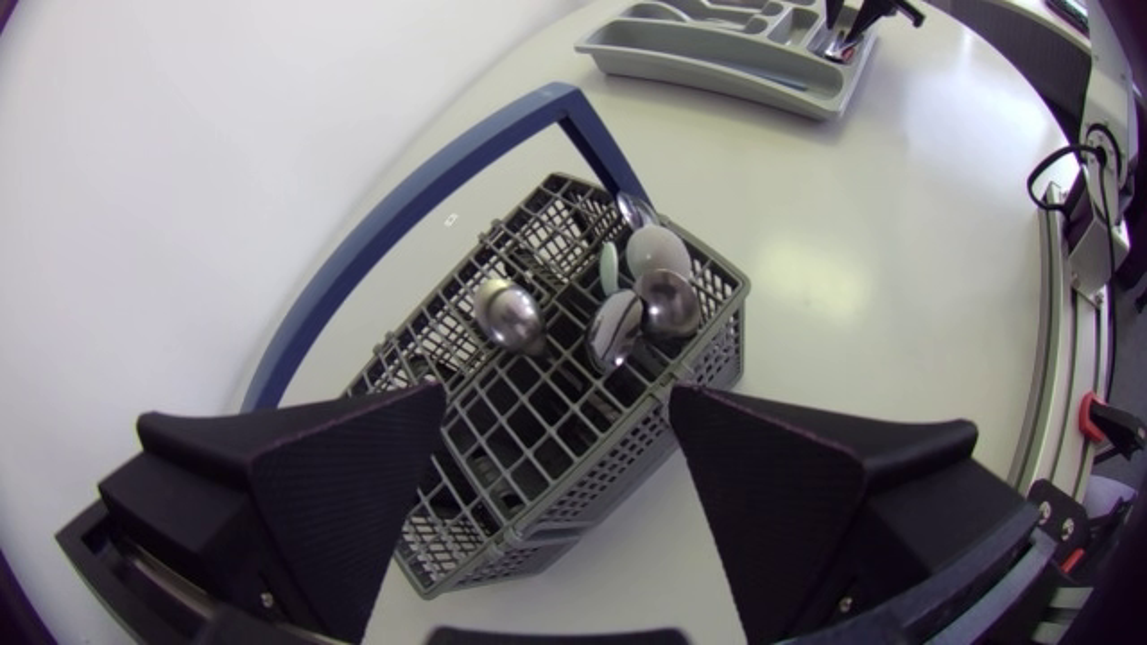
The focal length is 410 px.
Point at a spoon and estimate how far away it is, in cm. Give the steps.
Location: (508, 312)
Opposite edges: (509, 282), (509, 350)
Size in pixels = 350 - 282 = 68 px
Real size: about 3.2 cm
Distance = focal length * real size / size in pixels = 410 * 3.2 / 68 = 19.3 cm
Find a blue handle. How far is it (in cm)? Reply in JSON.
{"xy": [556, 104], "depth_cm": 13.9}
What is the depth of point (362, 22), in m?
0.512
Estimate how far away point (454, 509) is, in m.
0.179
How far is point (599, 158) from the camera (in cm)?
16.4
